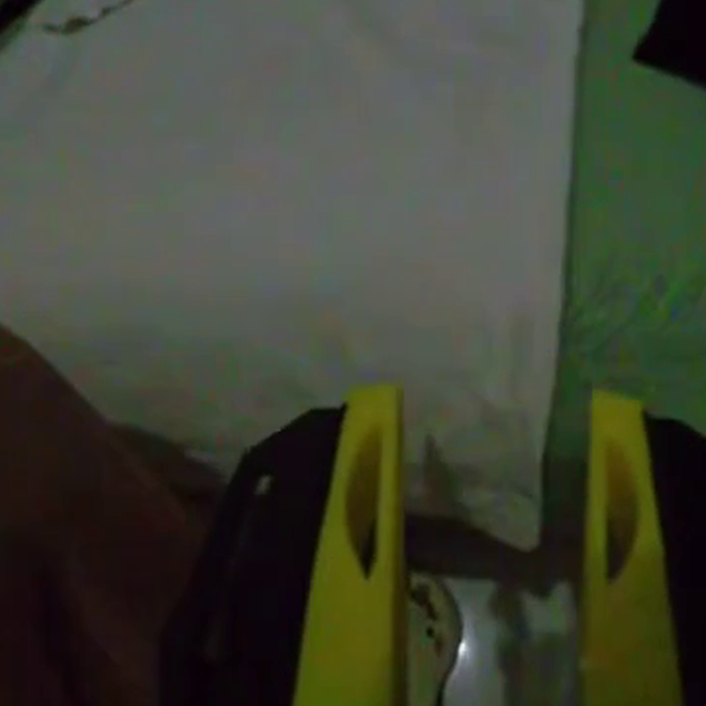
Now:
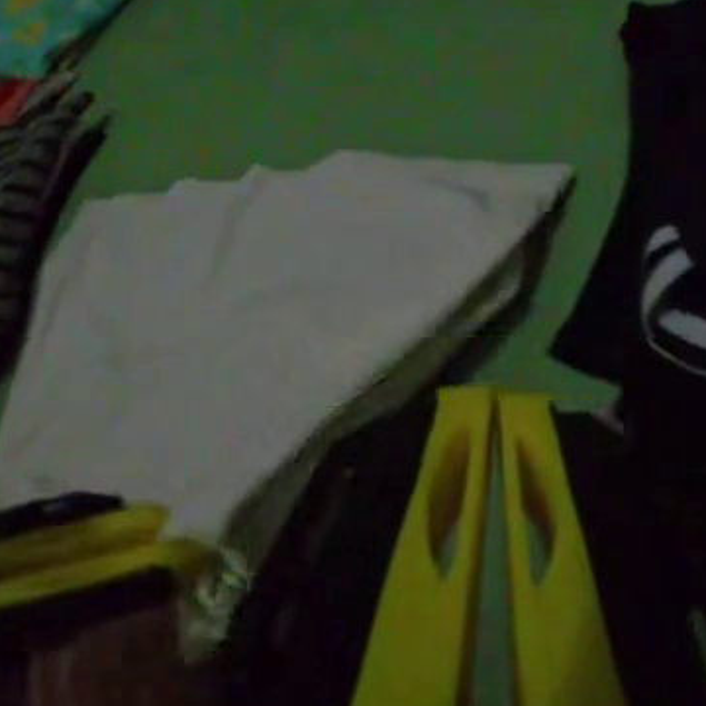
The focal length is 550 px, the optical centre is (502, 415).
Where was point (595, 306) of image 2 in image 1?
[679, 18]
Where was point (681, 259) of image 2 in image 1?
out of view
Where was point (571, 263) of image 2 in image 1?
[637, 8]
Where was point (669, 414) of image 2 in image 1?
out of view
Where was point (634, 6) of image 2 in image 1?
out of view
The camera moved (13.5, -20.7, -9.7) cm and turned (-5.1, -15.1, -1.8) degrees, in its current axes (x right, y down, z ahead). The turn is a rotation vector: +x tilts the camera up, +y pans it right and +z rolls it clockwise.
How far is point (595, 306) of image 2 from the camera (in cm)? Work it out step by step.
Same point in image 1: (679, 18)
Lens distortion: too large to triangulate
Depth ≈ 32.3 cm
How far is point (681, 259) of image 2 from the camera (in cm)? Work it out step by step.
Same point in image 1: out of view, so can't triangulate
Depth ≈ 26.0 cm
